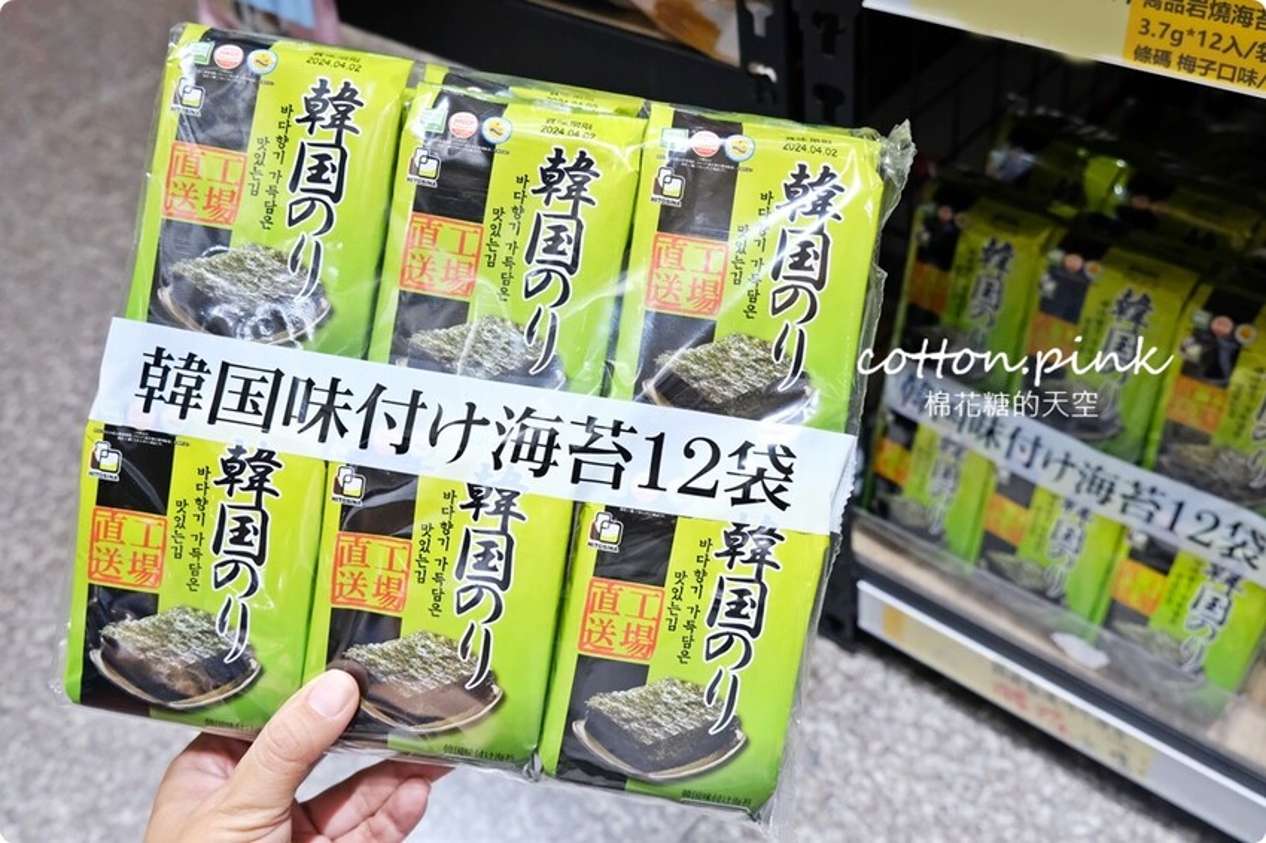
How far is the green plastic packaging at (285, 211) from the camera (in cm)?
37.7
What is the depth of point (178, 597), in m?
0.370
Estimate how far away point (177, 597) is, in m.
0.370
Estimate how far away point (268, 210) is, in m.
0.366
